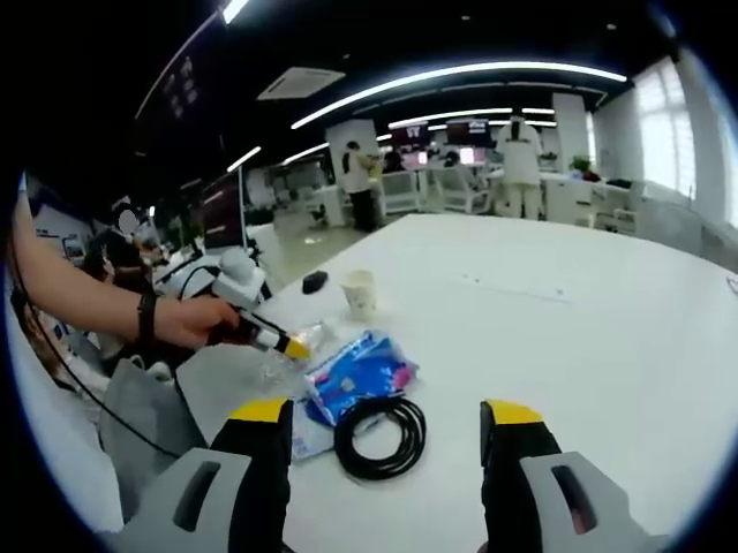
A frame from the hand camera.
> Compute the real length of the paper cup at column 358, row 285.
Approximately 105 mm.
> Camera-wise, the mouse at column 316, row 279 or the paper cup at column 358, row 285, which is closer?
The paper cup.
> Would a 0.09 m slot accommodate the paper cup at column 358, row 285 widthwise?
Yep.
